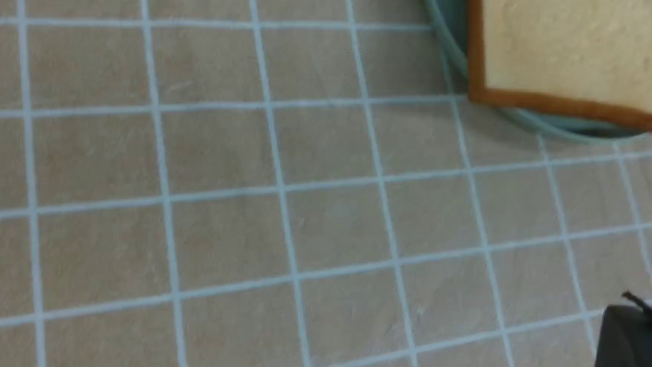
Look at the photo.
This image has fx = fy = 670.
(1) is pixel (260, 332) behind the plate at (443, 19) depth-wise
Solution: No
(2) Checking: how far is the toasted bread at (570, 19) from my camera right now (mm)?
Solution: About 334 mm
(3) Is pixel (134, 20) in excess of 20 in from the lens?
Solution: No
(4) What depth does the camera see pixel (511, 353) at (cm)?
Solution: About 31.5 cm
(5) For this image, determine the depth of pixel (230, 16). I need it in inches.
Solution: About 12.3 in
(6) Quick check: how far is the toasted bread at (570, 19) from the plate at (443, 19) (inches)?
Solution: About 2.6 in
